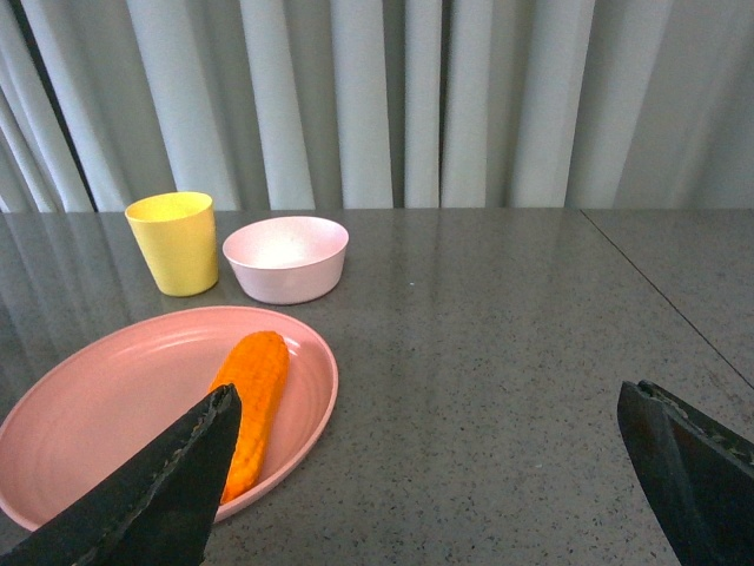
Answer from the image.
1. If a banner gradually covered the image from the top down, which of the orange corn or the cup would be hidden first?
The cup
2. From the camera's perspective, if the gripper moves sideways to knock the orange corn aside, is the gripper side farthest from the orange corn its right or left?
Right
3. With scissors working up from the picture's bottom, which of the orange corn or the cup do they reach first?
The orange corn
